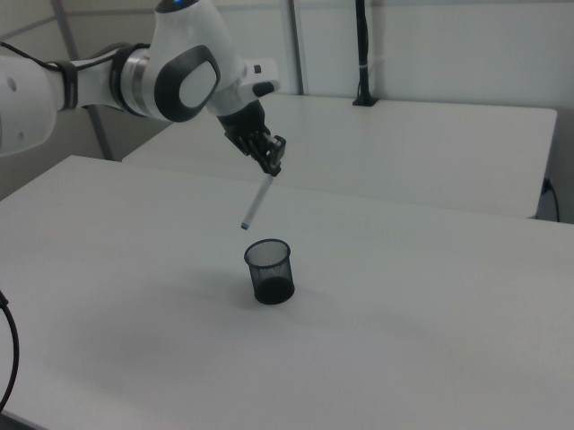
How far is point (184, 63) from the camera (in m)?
0.734
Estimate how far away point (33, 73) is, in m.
0.588
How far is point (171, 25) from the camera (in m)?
0.736
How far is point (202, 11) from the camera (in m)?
0.745
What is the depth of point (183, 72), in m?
0.731
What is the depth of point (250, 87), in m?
0.834
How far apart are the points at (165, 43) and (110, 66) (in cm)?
10.0
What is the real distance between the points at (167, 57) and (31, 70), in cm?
19.1
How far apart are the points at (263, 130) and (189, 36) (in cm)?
21.5
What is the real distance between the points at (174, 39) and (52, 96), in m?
0.198
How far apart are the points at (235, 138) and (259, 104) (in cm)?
10.9
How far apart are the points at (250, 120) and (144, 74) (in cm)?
20.1
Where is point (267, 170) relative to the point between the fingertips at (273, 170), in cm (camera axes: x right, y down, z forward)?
-1.0, 0.0, 0.2
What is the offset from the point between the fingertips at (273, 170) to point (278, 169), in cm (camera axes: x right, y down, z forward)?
1.0, 0.0, -2.0
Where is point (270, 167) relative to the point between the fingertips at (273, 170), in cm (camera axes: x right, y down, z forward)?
-0.4, -0.2, -3.0
